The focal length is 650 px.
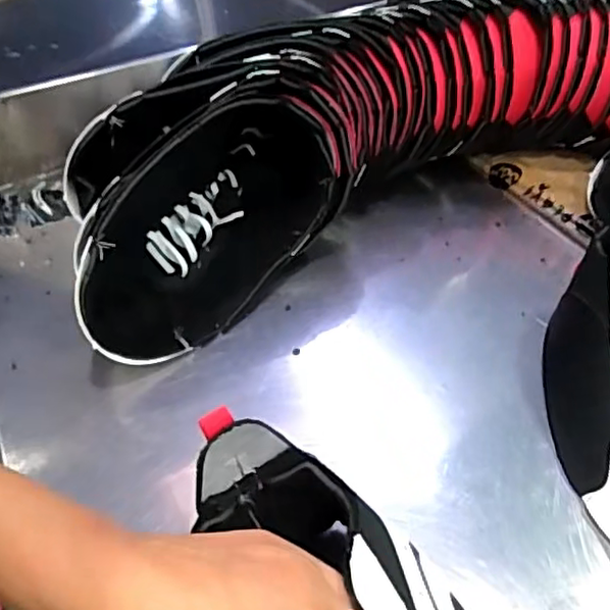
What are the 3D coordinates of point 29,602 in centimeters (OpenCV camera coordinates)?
(-9.9, 10.7, 23.7)

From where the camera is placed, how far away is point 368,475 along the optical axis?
1.350 feet

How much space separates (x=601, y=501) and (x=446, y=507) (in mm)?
91

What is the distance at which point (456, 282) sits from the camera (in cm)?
53.8

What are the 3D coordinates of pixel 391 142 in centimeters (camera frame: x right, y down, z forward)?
(7.9, -15.0, 59.0)

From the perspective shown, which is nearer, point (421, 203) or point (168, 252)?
point (168, 252)

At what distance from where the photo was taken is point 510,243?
0.576 metres

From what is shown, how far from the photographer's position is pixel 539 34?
0.577m

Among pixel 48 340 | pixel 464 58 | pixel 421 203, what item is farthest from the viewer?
pixel 421 203

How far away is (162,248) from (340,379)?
0.176 meters

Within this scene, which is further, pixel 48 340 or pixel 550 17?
pixel 550 17

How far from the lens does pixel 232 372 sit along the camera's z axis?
1.577 feet

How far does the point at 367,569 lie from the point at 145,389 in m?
0.244

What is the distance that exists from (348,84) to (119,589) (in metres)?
0.446

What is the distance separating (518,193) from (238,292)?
300 mm

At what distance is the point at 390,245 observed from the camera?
585mm

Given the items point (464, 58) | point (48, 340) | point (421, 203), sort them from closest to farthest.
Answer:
point (48, 340)
point (464, 58)
point (421, 203)

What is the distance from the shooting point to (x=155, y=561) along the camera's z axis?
0.246 m

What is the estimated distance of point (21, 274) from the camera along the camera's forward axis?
578 millimetres

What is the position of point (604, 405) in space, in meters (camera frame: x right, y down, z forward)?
(0.187, 0.063, 0.402)

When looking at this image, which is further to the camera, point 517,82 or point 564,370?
point 517,82

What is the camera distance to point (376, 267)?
566 millimetres

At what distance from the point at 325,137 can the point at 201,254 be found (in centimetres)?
14.0
